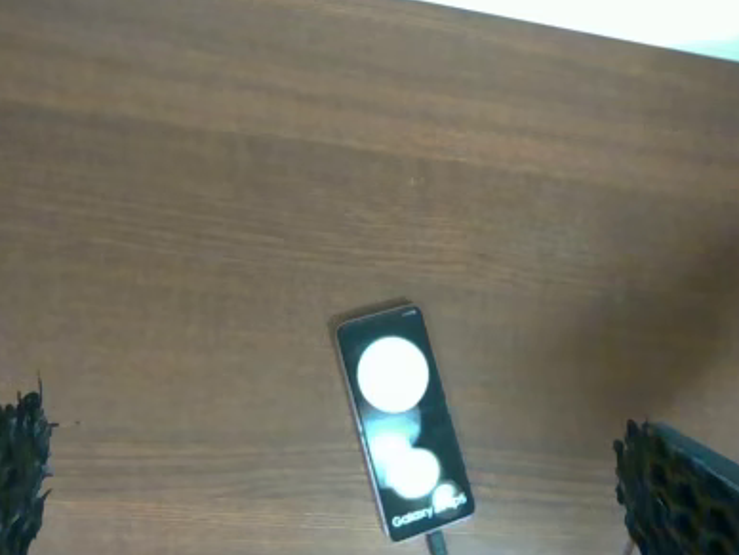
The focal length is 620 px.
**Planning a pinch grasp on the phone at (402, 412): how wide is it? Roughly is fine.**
3 in

